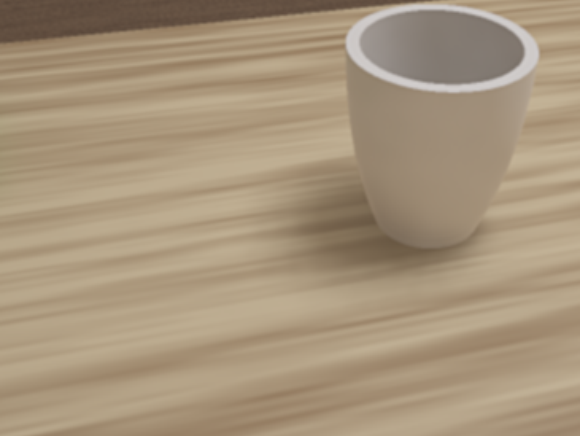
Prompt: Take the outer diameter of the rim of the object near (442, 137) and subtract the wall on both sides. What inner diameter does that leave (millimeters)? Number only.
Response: 46

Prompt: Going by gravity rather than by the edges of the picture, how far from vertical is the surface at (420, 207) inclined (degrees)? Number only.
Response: 13

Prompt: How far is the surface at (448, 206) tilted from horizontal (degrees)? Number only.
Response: 77

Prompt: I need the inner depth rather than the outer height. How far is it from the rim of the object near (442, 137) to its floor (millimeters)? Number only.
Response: 56

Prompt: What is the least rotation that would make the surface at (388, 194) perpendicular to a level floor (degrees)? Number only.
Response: 13

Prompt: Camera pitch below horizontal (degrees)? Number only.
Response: 38

